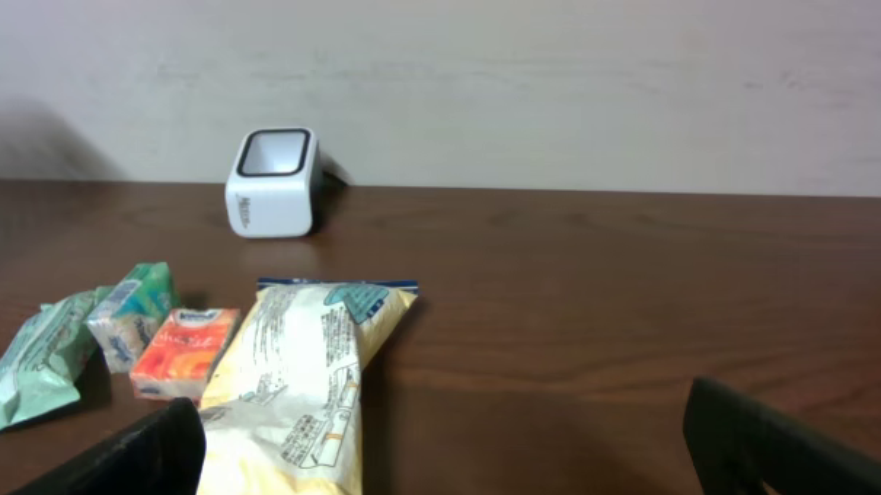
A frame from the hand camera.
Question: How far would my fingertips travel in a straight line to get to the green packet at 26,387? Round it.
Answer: 32 cm

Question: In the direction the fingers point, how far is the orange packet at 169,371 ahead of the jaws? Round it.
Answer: 17 cm

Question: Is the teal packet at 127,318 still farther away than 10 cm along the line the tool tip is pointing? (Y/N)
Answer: Y

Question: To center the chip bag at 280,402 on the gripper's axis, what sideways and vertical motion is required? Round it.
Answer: left: 9 cm / down: 11 cm

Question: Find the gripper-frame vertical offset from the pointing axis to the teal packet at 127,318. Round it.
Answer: down: 10 cm

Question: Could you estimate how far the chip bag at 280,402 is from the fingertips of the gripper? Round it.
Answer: 19 cm

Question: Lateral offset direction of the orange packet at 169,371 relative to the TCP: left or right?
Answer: left

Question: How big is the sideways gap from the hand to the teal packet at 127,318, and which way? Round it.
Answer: left: 21 cm

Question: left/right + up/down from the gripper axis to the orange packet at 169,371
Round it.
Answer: left: 17 cm / down: 12 cm

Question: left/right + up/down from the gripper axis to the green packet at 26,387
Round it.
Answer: left: 25 cm / down: 12 cm

